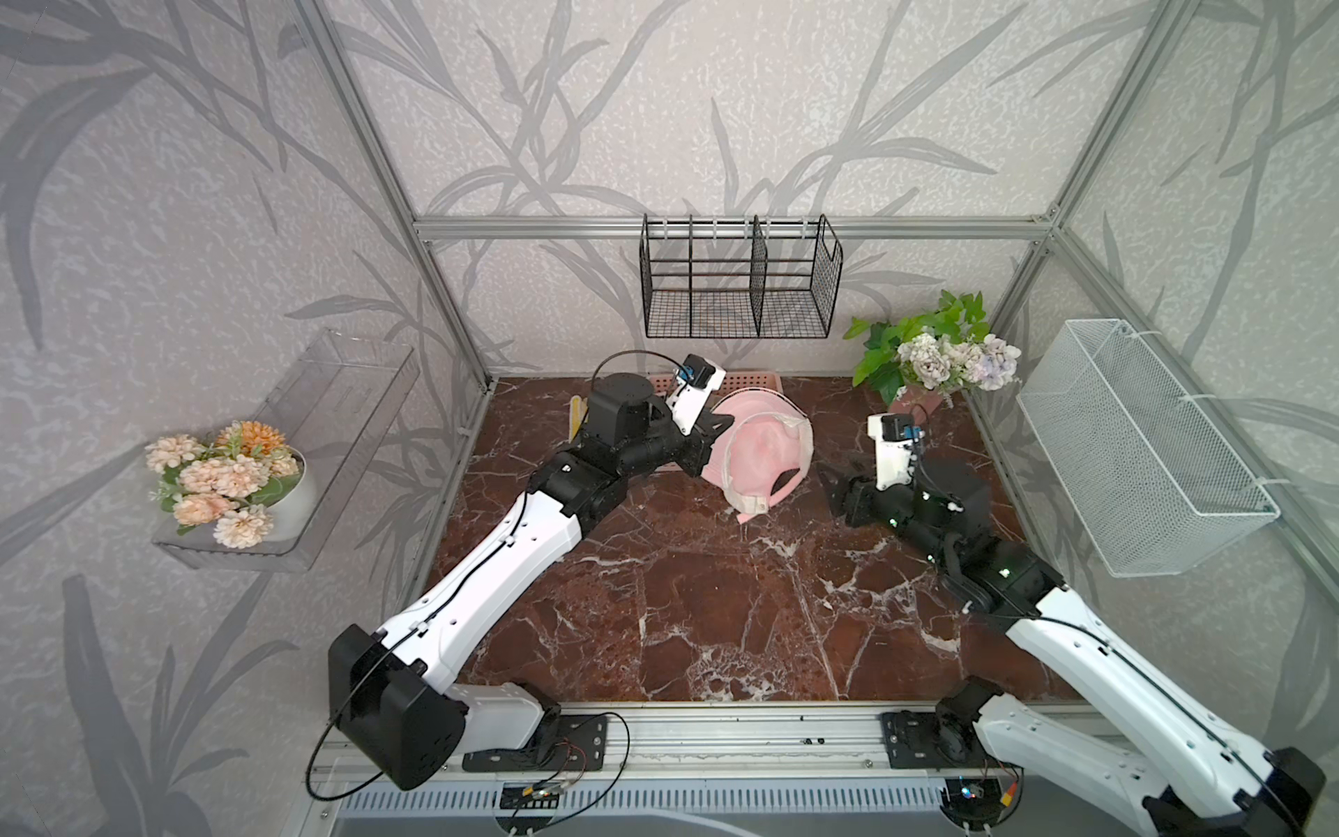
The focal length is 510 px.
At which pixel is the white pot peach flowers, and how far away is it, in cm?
(243, 485), 51.5 cm
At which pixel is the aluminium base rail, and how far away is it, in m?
(705, 739), 0.766 m
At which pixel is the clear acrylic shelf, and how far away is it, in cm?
(337, 403), 75.3 cm
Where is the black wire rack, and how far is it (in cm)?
(703, 278), 107.5 cm
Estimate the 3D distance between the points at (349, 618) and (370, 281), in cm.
55.7
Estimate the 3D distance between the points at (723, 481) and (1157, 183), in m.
0.791
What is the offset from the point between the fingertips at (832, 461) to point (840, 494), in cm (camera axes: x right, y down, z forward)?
-1.1, 3.5, -8.1
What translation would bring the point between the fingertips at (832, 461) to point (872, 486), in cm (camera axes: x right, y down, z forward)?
2.3, 2.2, -10.1
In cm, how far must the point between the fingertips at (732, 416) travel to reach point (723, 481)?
12.4
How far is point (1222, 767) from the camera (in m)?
0.397
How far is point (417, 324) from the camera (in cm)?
101.5
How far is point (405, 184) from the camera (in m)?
0.901
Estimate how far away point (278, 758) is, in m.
0.692
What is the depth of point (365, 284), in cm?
86.1
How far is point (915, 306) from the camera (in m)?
1.135
